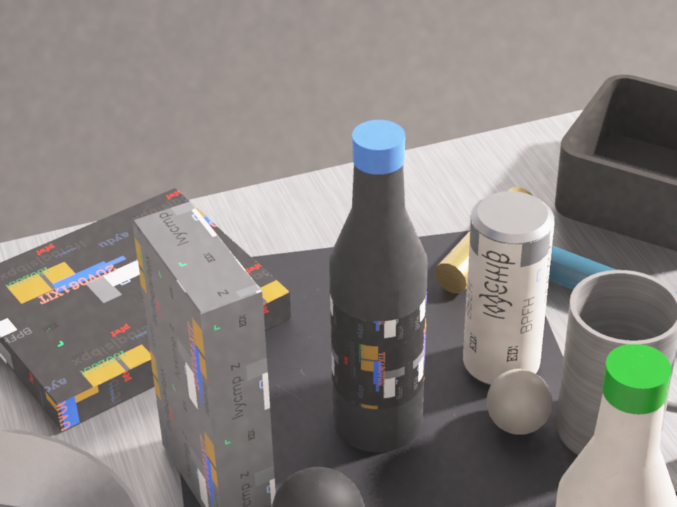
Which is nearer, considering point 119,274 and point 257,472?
point 257,472

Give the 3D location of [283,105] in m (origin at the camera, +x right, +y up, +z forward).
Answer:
(-0.108, 0.294, 2.850)

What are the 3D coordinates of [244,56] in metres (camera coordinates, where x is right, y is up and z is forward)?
(-0.196, 0.410, 2.993)

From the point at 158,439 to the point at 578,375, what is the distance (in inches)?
10.99

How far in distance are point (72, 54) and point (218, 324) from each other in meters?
2.333

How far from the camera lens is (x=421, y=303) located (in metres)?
0.878

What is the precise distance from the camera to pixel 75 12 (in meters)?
3.147

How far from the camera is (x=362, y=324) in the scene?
0.871 m

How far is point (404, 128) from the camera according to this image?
9.121 ft

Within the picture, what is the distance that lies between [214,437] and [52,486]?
0.441ft

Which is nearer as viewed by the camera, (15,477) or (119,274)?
(15,477)

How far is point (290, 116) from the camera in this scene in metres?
2.818

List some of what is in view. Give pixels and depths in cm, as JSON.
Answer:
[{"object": "ball", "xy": [519, 401], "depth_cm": 92.3}, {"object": "can", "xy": [506, 284], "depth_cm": 92.1}]

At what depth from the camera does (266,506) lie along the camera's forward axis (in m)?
0.885

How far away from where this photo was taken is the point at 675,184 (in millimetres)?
1063

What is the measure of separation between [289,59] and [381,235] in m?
2.181

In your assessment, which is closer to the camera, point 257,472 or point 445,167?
point 257,472

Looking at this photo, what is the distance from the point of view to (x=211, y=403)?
0.808 meters
